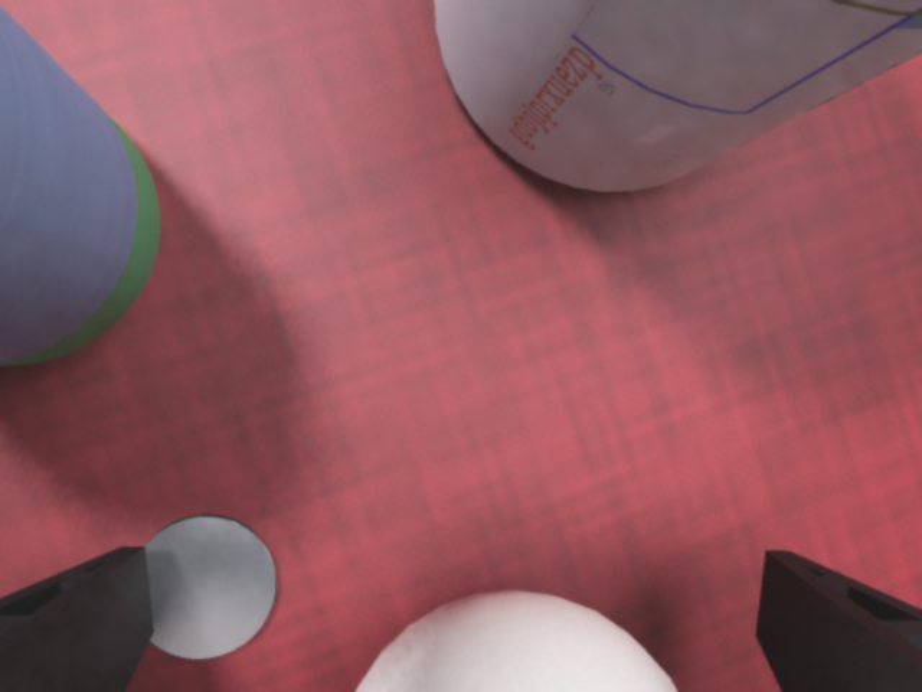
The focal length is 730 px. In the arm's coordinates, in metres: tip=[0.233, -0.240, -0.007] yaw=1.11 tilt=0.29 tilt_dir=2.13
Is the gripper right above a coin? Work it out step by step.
Coin: pixel (208, 586)
Going straight down, the gripper lands at: (442, 563)
Gap right in the image ≈ -0.042 m
Gap up in the image ≈ -0.002 m
Image right, in the arm's axes = (cos(yaw), sin(yaw)) = (cos(1.11), sin(1.11)) = (0.445, 0.896)
Image up, in the arm's axes = (-sin(yaw), cos(yaw)) = (-0.896, 0.445)
Move = gap right * image right + gap up * image up = -0.042 * (0.445, 0.896) + (-0.002) * (-0.896, 0.445) = (-0.017, -0.039) m
Target = tip + move = (0.233, -0.240) + (-0.017, -0.039) = (0.216, -0.279) m
Distance to move = sqrt((-0.017)^2 + (-0.039)^2) = 0.043 m
Lined up (within 0.02 m)? 0.043 >= 0.02, so no
